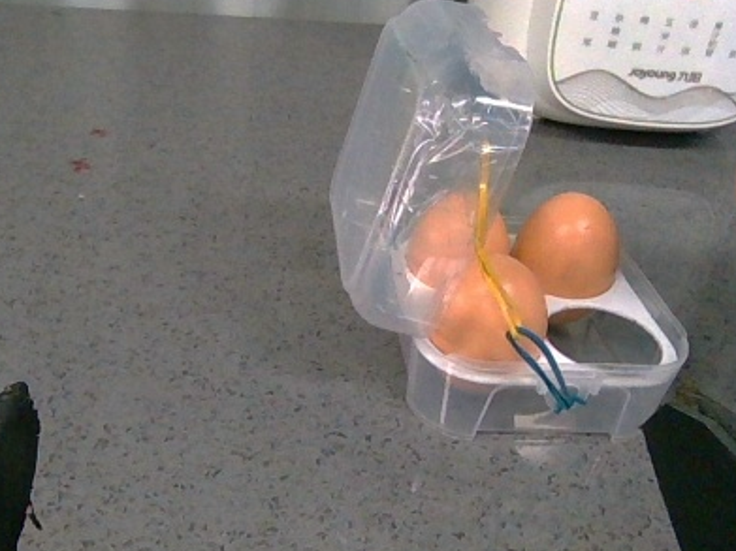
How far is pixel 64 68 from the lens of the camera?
0.57 meters

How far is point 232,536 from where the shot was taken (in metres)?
0.23

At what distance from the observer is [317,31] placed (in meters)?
0.72

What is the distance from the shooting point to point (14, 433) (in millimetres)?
87

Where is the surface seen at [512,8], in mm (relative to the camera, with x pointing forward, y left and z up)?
(504, -95, 176)

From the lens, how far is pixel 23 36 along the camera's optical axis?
63.2 cm

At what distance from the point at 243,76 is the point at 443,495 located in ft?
1.40

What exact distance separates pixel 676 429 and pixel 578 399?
16.5 cm

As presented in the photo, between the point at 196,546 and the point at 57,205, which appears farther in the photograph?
the point at 57,205

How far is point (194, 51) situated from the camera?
638 millimetres

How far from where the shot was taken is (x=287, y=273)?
35.1 cm

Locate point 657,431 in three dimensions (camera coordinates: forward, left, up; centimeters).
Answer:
(10.5, -3.8, -2.1)

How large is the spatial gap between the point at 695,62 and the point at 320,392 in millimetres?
348

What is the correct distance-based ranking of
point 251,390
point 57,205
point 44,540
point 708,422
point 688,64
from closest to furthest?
point 708,422 < point 44,540 < point 251,390 < point 57,205 < point 688,64

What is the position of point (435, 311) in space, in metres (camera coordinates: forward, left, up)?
(0.247, -0.021, -0.011)

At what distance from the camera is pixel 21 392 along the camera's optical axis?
0.10 meters

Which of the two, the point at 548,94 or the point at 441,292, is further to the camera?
the point at 548,94

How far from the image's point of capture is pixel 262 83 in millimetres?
577

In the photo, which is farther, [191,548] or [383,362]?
[383,362]

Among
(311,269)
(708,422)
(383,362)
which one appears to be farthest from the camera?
(311,269)

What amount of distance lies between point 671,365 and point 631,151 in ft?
0.98

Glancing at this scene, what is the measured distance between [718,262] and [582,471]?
0.20 metres

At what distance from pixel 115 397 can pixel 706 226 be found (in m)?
0.34
